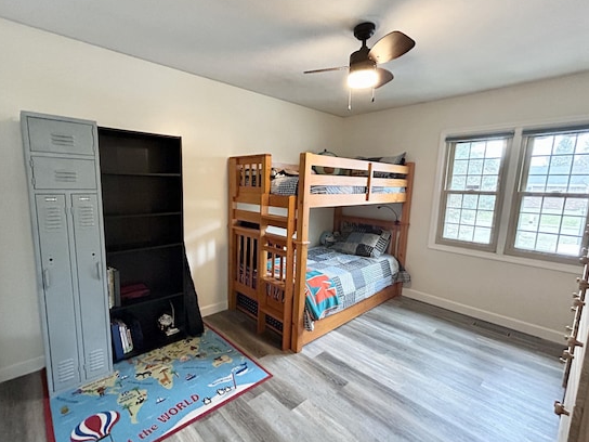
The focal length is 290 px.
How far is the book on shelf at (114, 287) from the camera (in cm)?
222.7
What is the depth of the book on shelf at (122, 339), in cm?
231.8
